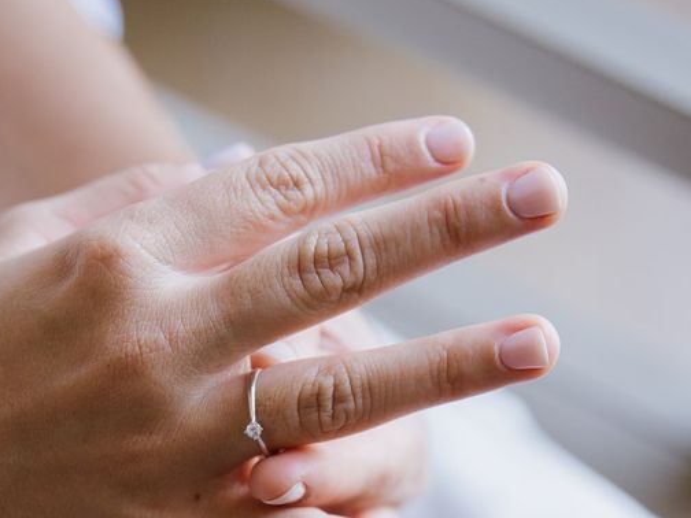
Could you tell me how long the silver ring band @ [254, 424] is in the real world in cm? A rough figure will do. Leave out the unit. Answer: 2
